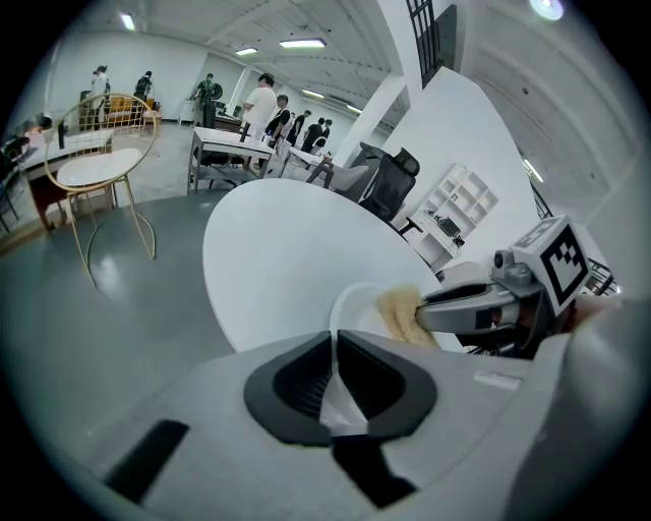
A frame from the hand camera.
<question>Estimate the distance from the camera to the spot at pixel (x=461, y=251). Give it in inches. Roughly is fine. Reply in plain English.</question>
<answer>Along the camera's viewing axis, the spot at pixel (x=461, y=251) is 91 in out.</answer>
<question>how far past the spot at pixel (x=269, y=339) is the spot at pixel (x=383, y=218), depth-wise
Give it in inches. Roughly is fine. Reply in plain English.</question>
<answer>The spot at pixel (x=383, y=218) is farther from the camera than the spot at pixel (x=269, y=339) by 57 in.</answer>
<question>what is distance between the spot at pixel (x=229, y=183) and the spot at pixel (x=219, y=223)
Give it in inches. Roughly is fine. Reply in plain English.</question>
<answer>Between the spot at pixel (x=229, y=183) and the spot at pixel (x=219, y=223), the distance is 85 in.</answer>
<question>Determine whether the spot at pixel (x=239, y=222) or the spot at pixel (x=197, y=324) is closer to the camera. Reply in plain English.</question>
<answer>Of the spot at pixel (x=239, y=222) and the spot at pixel (x=197, y=324), the camera is closer to the spot at pixel (x=239, y=222).</answer>
<question>Give me the range from the camera to the spot at pixel (x=229, y=183). Give it in inches. Roughly is fine. Reply in plain English.</question>
<answer>The spot at pixel (x=229, y=183) sits 67 in from the camera.</answer>
<question>What's the distance from my viewpoint to the spot at pixel (x=219, y=223) in inches? Roughly is fine. Reply in plain English.</question>
<answer>The spot at pixel (x=219, y=223) appears at a camera distance of 6 in.</answer>
<question>The spot at pixel (x=461, y=251) to the spot at pixel (x=239, y=222), how far in inches? Roughly is fine. Reply in plain English.</question>
<answer>A straight line from the spot at pixel (x=461, y=251) to the spot at pixel (x=239, y=222) would be 129 in long.</answer>
<question>what's the real distance the spot at pixel (x=269, y=339) to the spot at pixel (x=383, y=218)
Give it in inches. Roughly is fine. Reply in plain English.</question>
<answer>The direct distance between the spot at pixel (x=269, y=339) and the spot at pixel (x=383, y=218) works out to 65 in.</answer>
